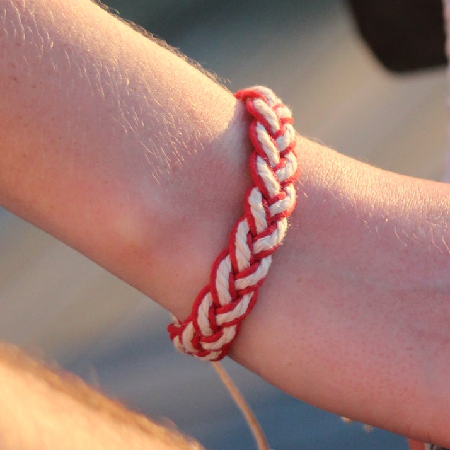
How far from the camera would you say the spot at (408,364) is? Round it.
Answer:
14 inches
What is the true 3D distance from the spot at (408,364) to the red and white braided bracelet at (246,233)? Round it.
Answer:
2 inches
I'd like the distance from the camera to the red and white braided bracelet at (246,233). Round it.
Answer:
14 inches
How far is the spot at (196,220) from where the picture was taken? Round it.
Answer:
14 inches
depth from camera for the spot at (120,197)
Round it.
Answer:
14 inches
I want to know how far the spot at (353,206) is from the camera. Round it.
Answer:
15 inches
